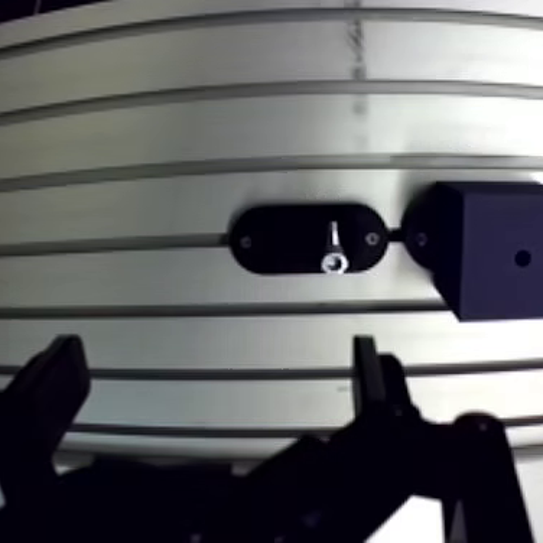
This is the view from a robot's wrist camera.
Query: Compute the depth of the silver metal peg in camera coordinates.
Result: 12.9 inches
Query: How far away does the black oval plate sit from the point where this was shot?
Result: 14.0 inches
